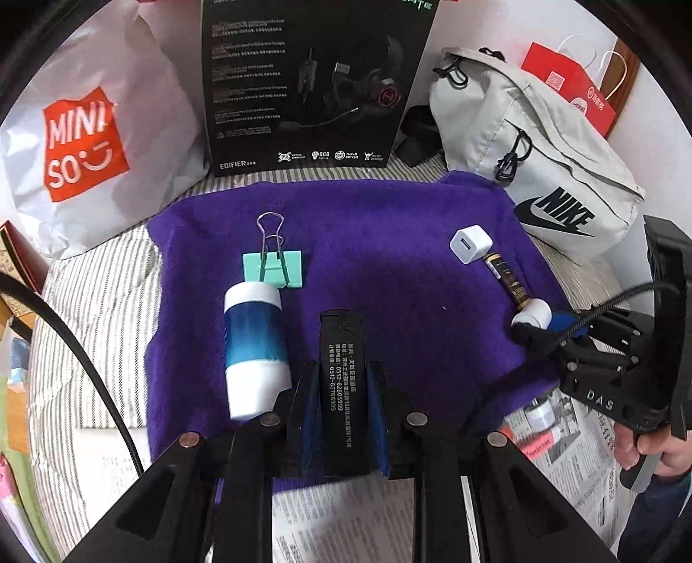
What's the range from the camera to the mint binder clip at (275, 269)? Reply in plain English.
7.1 inches from the camera.
Camera-to-purple cloth at (389, 243) range? Reply in plain English.
Somewhere near 8.9 inches.
Report the depth value at the grey Nike bag at (536, 156). Reply in plain English.
I'd say 8.0 inches.
camera distance: the black headset box at (316, 82) less than the black lighter at (340, 368)? Answer yes or no.
no
How far are the grey Nike bag at (536, 156) and the black headset box at (316, 82) from each other? Reply in plain English.
Just about 9.7 inches.
I'm checking: pixel (214, 130) further than 4 inches from the camera? Answer yes or no.
yes
